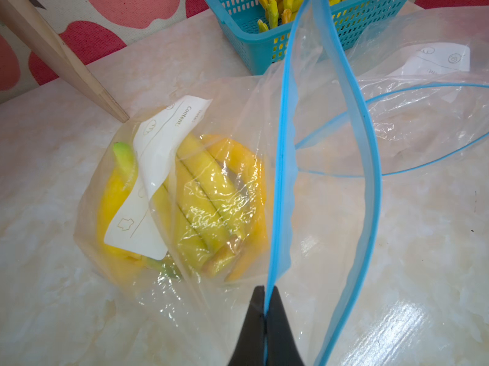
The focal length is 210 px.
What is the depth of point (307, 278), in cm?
24.1
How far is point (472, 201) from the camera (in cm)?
26.9
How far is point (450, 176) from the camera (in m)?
0.28
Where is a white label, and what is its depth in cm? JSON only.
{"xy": [132, 234], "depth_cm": 17.9}
